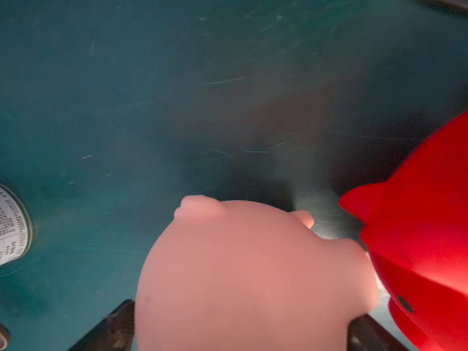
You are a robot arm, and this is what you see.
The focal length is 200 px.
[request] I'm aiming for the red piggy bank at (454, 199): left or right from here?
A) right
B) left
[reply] A
